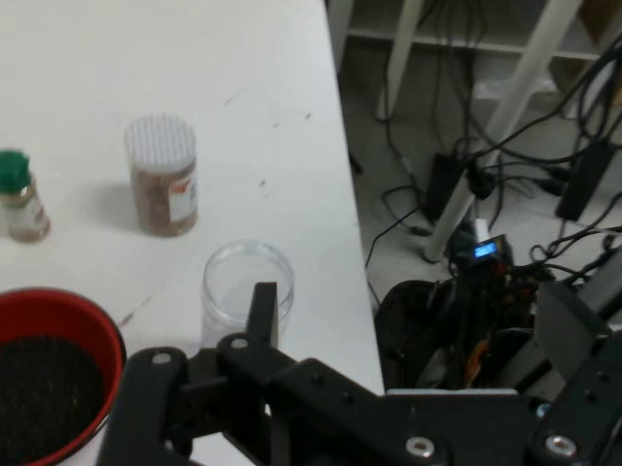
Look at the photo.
(1) the depth at the bowl at (59, 374) (m)? Just the number.
Solution: 0.490
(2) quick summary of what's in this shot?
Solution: A black gripper is over a white table holding a clear empty container, a white-lidded jar, a small green-capped bottle and a red bowl with a dark interior, with cables and equipment on the floor to the right.
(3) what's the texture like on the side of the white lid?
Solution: It has fine vertical ridges running around its side.
(4) depth of the point at (163, 194)
Measure in m. Just the number.
Solution: 0.561
(5) Measure how far the bowl at (59, 374) and the point at (99, 313) are from each other. Measure in m. Just the number.
Solution: 0.059
